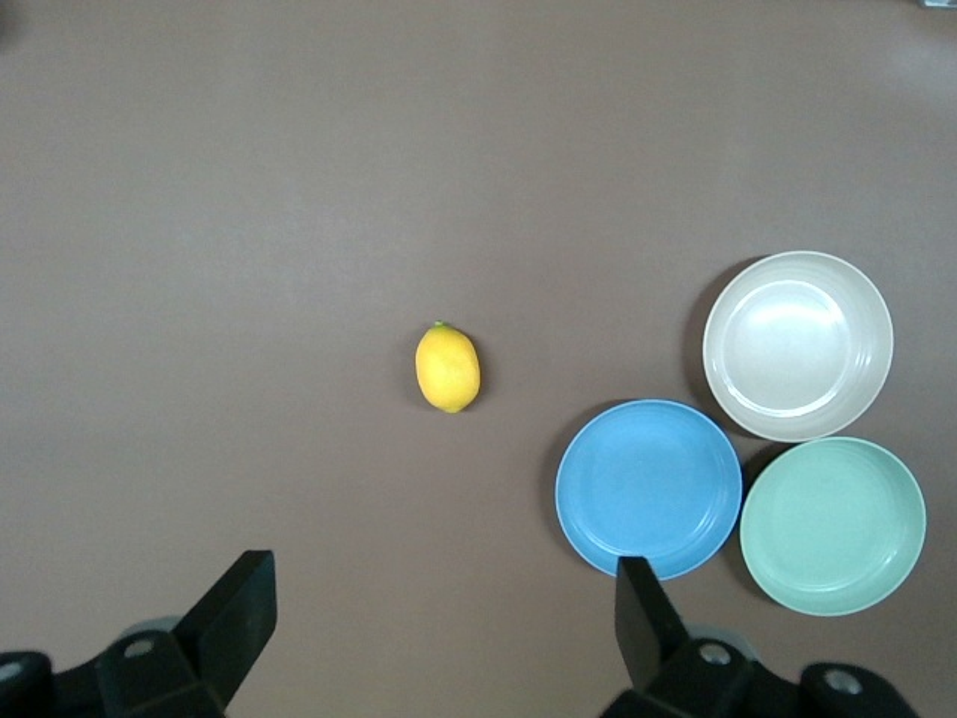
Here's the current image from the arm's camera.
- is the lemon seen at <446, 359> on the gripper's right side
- no
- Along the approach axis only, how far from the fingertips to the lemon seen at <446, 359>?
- The lemon seen at <446, 359> is 401 millimetres ahead.
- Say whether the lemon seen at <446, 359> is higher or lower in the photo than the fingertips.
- In the photo, the lemon seen at <446, 359> appears higher than the fingertips.
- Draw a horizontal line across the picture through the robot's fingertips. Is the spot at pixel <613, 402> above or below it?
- The spot at pixel <613, 402> appears above the robot's fingertips in the picture.
